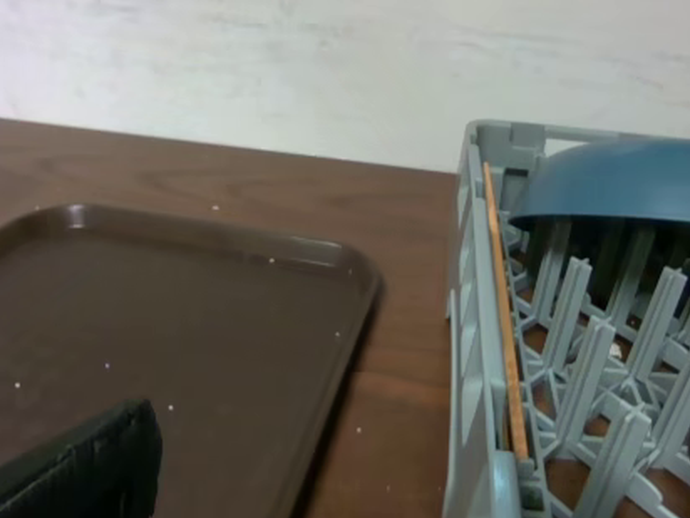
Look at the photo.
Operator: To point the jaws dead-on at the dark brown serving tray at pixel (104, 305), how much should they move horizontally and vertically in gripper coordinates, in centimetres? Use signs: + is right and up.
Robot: [-21.6, -12.3]
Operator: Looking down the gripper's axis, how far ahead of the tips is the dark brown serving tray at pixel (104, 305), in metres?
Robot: 0.246
